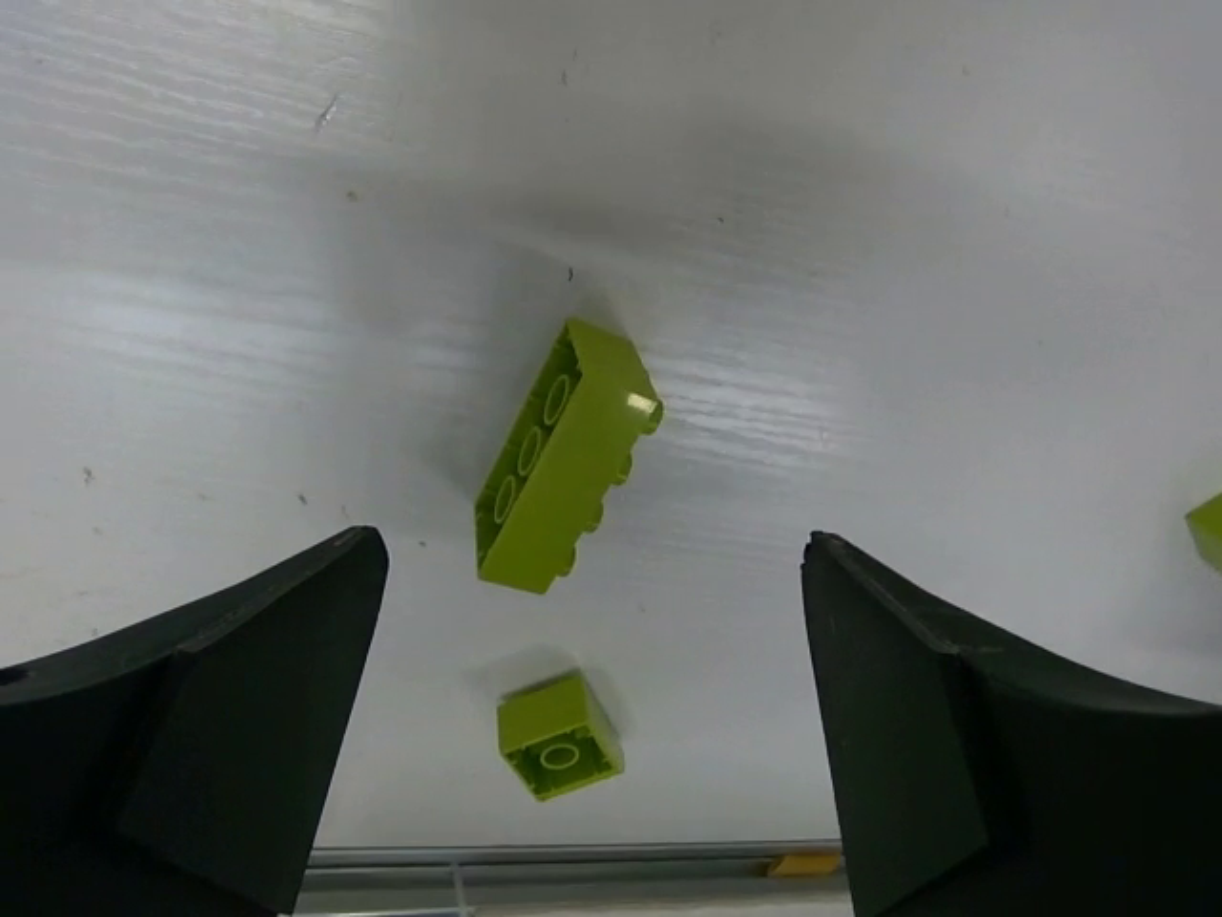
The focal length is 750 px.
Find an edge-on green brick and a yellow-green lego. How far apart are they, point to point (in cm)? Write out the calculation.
Edge-on green brick: at (1207, 516), depth ≈ 26.9 cm
Yellow-green lego: at (592, 400), depth ≈ 16.8 cm
Difference across the image ≈ 22.3 cm
Depth difference = 26.9 - 16.8 = 10.1 cm
Distance = sqrt(difference across the image^2 + depth difference^2) = sqrt(22.3^2 + 10.1^2) = 24.5 cm
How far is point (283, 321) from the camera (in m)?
0.177
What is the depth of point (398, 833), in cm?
30.0
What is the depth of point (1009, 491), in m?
0.251
